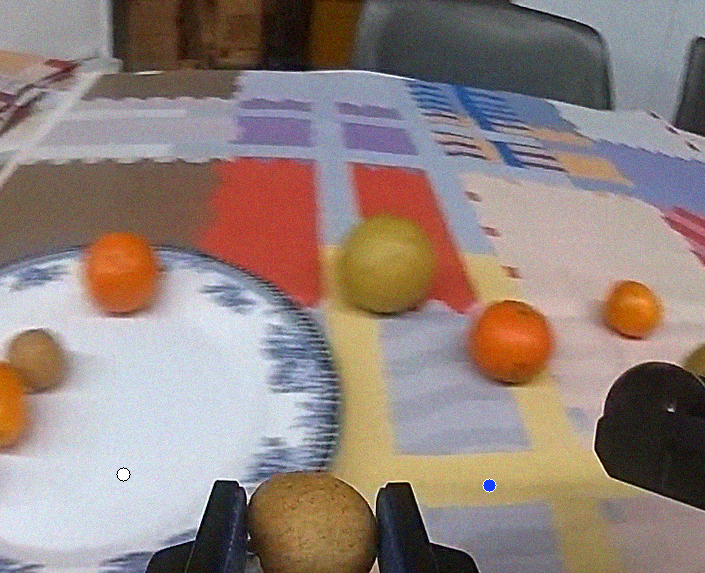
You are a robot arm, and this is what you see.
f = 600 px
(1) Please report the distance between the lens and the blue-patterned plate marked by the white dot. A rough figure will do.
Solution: 20cm.
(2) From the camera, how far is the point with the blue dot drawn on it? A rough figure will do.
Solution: 23cm.
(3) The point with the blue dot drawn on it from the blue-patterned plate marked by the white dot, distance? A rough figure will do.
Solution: 14cm.
